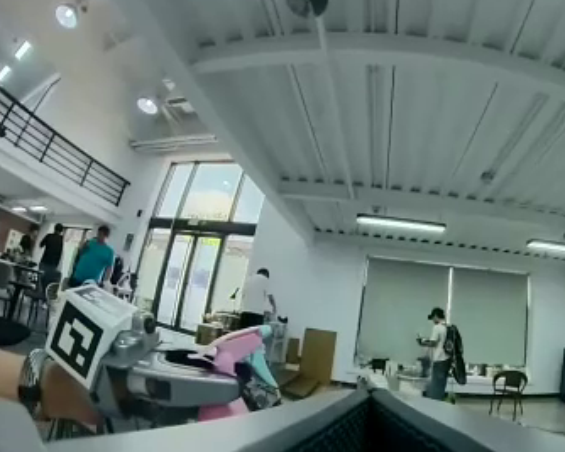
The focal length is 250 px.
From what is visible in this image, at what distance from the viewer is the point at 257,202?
642.3cm

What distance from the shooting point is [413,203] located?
9.339 ft

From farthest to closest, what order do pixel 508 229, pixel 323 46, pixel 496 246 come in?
pixel 496 246 > pixel 508 229 > pixel 323 46

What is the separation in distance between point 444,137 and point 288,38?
1.500 m

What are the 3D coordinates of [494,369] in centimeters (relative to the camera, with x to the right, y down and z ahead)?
(376.3, 264.2, 310.3)

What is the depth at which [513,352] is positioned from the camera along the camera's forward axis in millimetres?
3060

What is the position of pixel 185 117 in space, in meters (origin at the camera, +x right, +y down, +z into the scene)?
(-2.745, -2.940, 7.211)

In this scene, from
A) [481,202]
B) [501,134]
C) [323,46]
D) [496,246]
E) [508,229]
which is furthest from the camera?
[496,246]

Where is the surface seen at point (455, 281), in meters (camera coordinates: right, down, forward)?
(3.268, 1.018, 4.031)

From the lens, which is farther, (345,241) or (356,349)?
(345,241)

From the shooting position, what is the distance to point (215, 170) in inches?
292.16

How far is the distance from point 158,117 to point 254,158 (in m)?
6.226

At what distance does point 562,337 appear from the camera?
8.481 feet

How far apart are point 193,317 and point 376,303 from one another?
4.221 meters

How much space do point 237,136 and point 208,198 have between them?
475.4 cm

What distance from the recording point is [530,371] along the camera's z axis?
105.87 inches

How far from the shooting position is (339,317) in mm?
4553

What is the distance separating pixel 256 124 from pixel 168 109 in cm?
553.8

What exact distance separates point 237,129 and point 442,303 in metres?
4.392

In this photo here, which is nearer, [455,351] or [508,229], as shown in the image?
[455,351]

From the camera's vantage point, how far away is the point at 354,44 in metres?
1.366

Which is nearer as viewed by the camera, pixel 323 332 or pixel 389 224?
pixel 389 224

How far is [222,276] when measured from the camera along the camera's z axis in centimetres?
609.1
